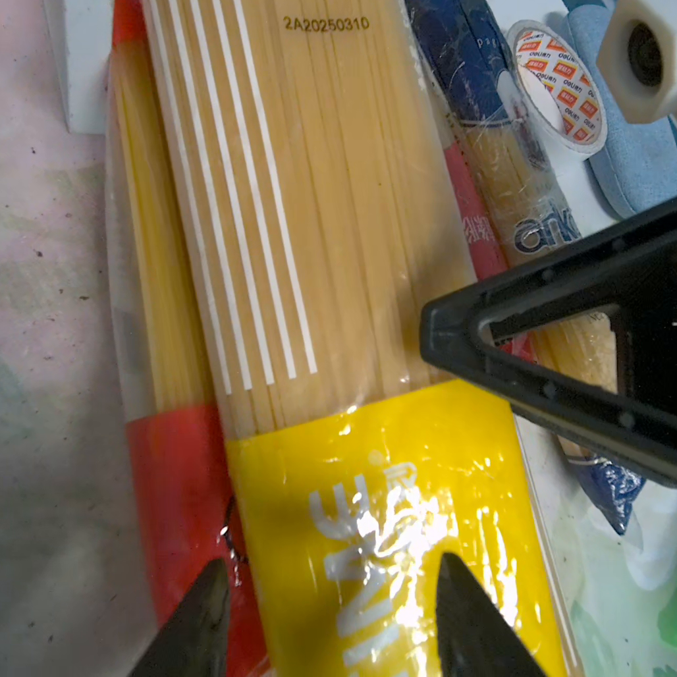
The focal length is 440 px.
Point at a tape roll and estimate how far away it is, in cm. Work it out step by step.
Pixel: (551, 72)
Endpoints: (536, 22), (581, 155)
Apparent size = √((581 - 536)² + (155 - 22)²) = 140 px
Actual size ≈ 9.0 cm
Distance = focal length · actual size / apparent size = 440 · 9.0 / 140 = 28.3 cm
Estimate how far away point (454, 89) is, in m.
0.22
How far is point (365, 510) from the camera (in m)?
0.11
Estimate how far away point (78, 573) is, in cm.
12.7
